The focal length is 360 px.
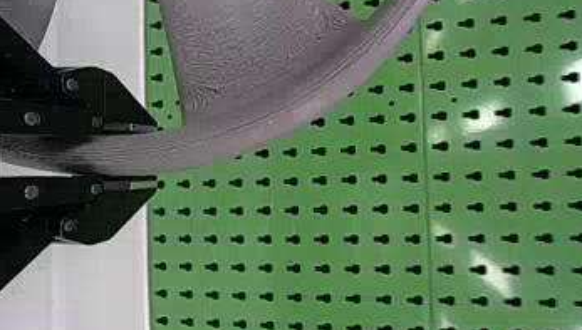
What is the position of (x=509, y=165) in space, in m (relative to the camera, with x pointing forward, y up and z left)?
(0.558, 0.000, -0.344)

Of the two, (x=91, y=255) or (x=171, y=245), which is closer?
(x=91, y=255)

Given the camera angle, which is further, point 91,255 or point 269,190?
point 269,190

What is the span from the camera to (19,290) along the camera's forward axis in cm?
43.0

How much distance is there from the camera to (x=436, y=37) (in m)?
0.58

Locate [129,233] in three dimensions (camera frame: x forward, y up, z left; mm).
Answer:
(631, -118, 276)

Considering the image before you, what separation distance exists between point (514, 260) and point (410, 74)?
13.31 inches

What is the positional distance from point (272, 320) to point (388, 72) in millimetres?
466

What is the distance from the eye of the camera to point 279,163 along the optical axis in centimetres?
63.0

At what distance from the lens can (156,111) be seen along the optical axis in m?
0.68

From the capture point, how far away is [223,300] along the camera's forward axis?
25.51 inches

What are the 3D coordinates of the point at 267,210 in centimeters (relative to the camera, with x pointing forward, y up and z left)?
(64.8, -8.0, 4.1)

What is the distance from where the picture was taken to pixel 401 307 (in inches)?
23.22

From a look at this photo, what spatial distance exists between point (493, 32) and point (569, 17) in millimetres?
118

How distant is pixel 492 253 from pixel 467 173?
0.435 ft

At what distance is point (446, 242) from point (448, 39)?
331 millimetres

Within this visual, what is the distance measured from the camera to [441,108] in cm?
57.8

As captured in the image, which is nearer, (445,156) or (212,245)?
(445,156)

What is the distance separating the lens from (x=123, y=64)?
2.041 ft

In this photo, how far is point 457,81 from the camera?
1.879 ft

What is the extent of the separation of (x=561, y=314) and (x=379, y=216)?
309 millimetres
